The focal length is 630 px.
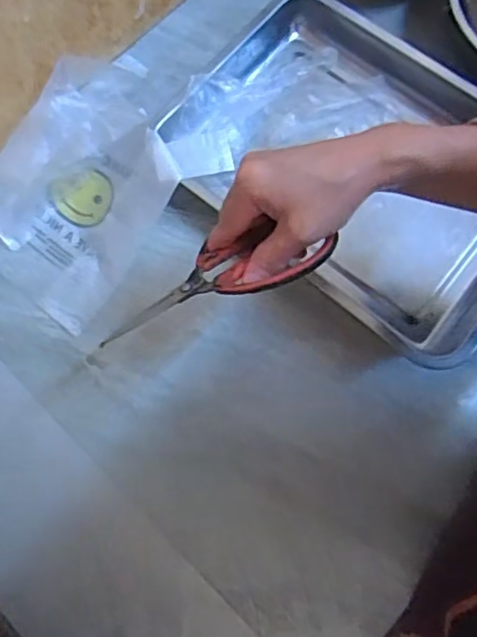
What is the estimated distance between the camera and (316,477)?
0.62m

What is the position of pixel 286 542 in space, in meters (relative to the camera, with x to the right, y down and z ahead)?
(0.042, 0.206, 0.613)

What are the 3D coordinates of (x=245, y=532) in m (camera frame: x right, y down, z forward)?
(0.004, 0.198, 0.612)

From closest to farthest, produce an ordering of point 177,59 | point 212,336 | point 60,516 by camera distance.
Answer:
point 60,516
point 212,336
point 177,59

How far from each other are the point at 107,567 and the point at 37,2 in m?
0.54

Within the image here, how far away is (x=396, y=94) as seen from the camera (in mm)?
712

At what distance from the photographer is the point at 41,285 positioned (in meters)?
0.65

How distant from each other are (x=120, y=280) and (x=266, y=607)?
1.104 ft

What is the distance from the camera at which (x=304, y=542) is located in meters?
0.61

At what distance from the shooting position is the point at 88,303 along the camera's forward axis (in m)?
0.65

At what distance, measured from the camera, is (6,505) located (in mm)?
586

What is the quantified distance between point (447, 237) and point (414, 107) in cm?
15.3

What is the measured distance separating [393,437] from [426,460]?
34mm

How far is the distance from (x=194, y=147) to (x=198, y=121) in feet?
0.12

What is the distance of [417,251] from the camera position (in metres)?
0.69

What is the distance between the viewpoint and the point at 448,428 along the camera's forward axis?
2.081 ft

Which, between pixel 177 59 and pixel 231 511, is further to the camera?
pixel 177 59

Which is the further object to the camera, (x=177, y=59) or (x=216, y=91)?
(x=177, y=59)

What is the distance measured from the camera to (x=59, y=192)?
2.226ft

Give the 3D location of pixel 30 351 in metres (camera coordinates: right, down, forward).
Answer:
(-0.214, 0.034, 0.634)

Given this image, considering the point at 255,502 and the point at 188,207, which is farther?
the point at 188,207

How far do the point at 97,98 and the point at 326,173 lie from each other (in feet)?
1.27

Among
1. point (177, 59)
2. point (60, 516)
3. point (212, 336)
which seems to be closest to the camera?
point (60, 516)
